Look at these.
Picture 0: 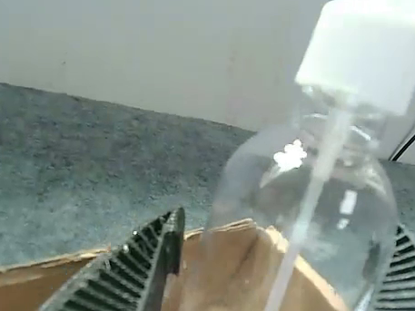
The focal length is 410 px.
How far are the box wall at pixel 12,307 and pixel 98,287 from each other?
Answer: ~3.8 centimetres
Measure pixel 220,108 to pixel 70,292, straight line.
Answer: ~25.1 centimetres
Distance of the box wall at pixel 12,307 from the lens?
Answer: ~11.3 centimetres
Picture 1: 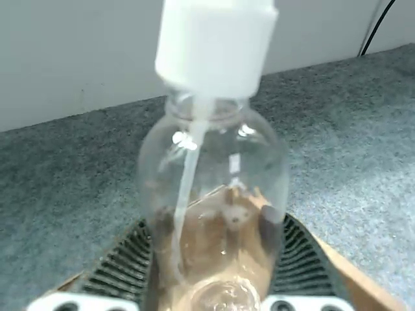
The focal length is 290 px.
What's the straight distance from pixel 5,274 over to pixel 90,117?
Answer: ~14.9 centimetres
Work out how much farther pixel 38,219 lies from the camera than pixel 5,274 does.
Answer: ~2.7 centimetres
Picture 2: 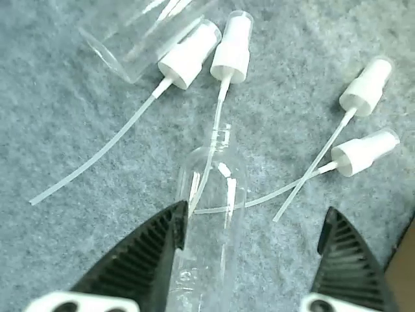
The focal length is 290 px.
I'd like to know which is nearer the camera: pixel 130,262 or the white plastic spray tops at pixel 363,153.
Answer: pixel 130,262
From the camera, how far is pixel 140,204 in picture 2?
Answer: ~18.9 centimetres
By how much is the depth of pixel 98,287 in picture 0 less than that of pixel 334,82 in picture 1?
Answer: 21.7 centimetres
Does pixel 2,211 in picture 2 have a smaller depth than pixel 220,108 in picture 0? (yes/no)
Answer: yes
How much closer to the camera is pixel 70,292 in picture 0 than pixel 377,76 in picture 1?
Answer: 22.6 centimetres
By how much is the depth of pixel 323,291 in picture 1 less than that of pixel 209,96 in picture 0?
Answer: 23.9 centimetres
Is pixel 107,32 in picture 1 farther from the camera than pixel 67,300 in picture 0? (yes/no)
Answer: yes
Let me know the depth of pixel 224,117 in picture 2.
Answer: ~20.0 centimetres
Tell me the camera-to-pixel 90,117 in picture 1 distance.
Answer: ~27.4 centimetres
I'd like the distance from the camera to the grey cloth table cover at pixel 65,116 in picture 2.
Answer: ~18.0 centimetres
